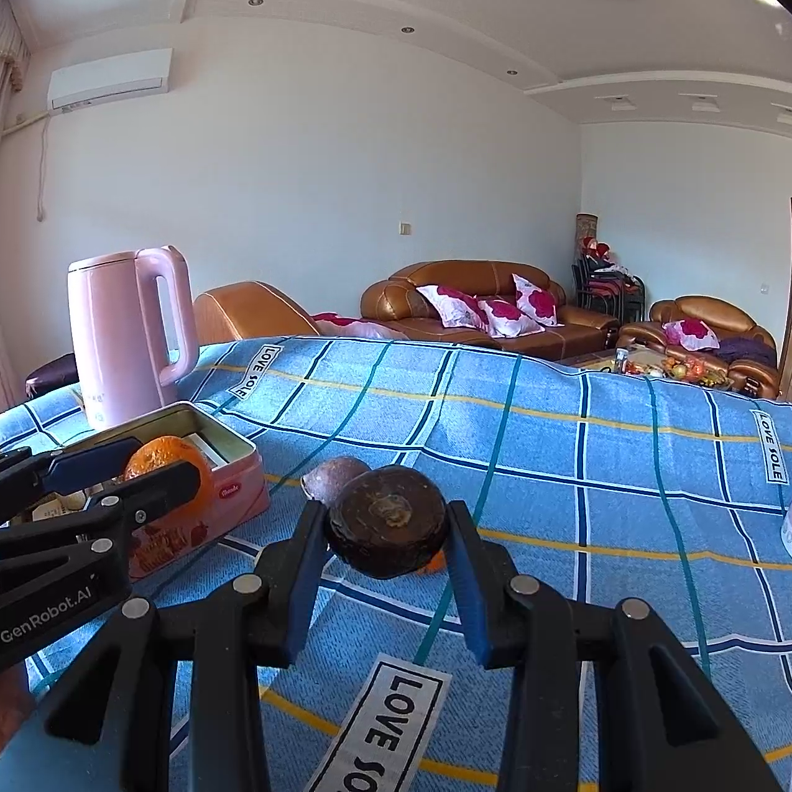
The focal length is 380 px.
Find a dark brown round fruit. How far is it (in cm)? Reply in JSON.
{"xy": [385, 526], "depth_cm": 10.4}
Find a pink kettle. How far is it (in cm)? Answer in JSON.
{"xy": [127, 372], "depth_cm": 38.3}
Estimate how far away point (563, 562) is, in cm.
20.7
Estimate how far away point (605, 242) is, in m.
3.46
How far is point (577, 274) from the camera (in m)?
3.43
